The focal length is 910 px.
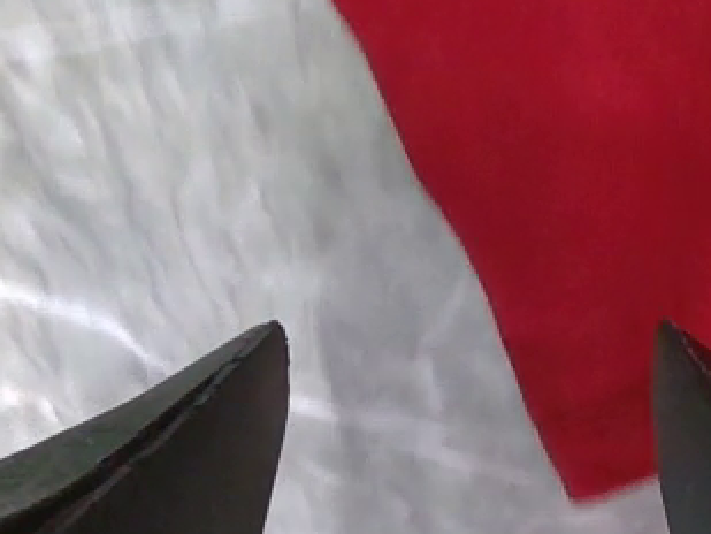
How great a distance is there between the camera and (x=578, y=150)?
0.482 feet

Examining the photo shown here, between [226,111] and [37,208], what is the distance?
0.040m

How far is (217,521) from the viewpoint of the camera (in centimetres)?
11.7

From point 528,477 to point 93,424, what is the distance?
0.109 metres

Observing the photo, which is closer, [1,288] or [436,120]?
[436,120]

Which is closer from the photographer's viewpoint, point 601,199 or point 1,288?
point 601,199

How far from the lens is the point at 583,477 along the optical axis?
0.618 ft

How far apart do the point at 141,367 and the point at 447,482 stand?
67mm

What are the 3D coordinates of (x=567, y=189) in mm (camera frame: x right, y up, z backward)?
(36, 13, -151)

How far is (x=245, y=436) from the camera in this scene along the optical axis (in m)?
0.129

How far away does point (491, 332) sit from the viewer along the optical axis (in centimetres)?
17.0

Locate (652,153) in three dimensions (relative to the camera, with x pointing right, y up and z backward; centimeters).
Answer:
(4.9, 1.9, -14.5)

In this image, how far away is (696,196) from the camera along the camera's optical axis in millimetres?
149

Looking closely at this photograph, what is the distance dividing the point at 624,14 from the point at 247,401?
0.079m

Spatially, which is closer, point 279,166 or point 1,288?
point 279,166

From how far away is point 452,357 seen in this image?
174 mm

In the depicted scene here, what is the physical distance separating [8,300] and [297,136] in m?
0.066

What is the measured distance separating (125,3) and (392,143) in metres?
0.046

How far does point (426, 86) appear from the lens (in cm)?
14.4

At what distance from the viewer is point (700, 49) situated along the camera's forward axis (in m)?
0.134

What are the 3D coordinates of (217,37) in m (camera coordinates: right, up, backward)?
(-0.021, 0.036, -0.144)
